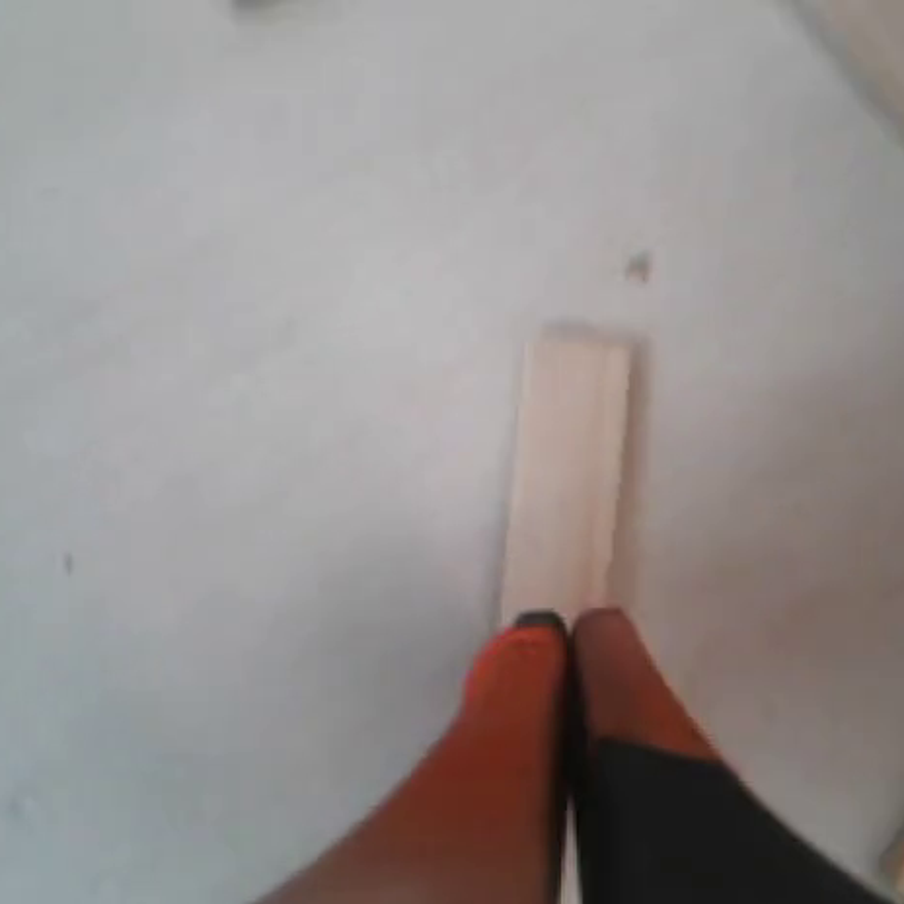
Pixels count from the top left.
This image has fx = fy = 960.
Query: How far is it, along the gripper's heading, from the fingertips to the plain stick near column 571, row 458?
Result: 4.7 cm.
